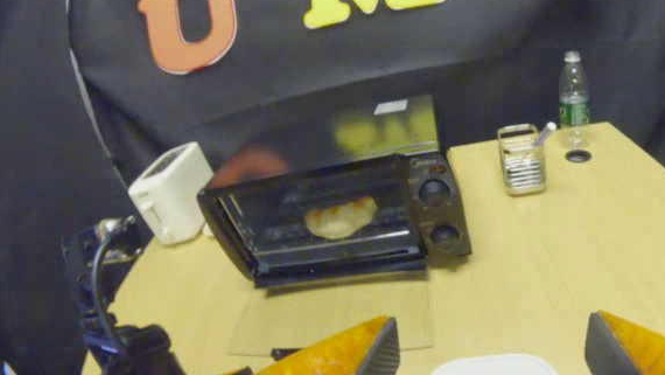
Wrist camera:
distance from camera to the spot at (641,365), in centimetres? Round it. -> ~7 centimetres
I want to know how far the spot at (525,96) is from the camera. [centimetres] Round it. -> ~81 centimetres
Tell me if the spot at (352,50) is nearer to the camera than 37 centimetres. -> Nope
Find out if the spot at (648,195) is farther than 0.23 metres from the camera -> Yep
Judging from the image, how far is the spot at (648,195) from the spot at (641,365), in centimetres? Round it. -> ~55 centimetres
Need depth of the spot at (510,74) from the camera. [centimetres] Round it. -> ~80 centimetres
